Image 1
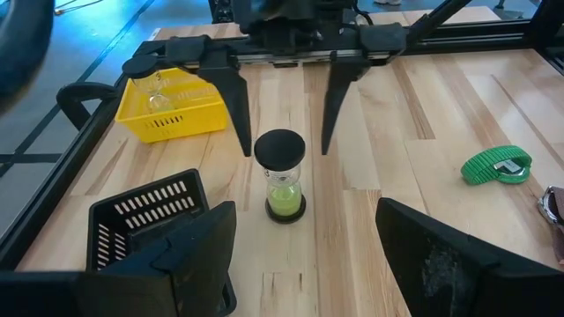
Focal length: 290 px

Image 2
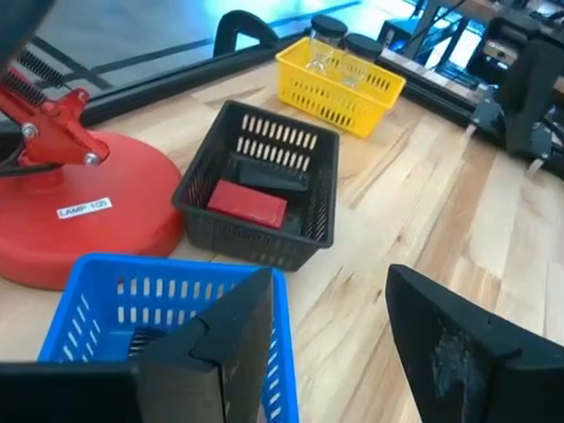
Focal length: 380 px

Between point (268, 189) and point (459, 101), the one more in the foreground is point (268, 189).
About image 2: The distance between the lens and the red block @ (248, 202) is 322 mm.
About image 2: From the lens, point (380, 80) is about 528 mm away.
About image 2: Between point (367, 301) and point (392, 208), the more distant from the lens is point (392, 208).
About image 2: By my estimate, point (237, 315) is 74 mm from the camera.
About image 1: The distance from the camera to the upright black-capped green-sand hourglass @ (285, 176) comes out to 256 mm.
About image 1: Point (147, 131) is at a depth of 398 mm.
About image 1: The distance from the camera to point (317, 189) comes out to 342 mm.
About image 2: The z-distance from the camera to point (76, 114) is 245 mm.
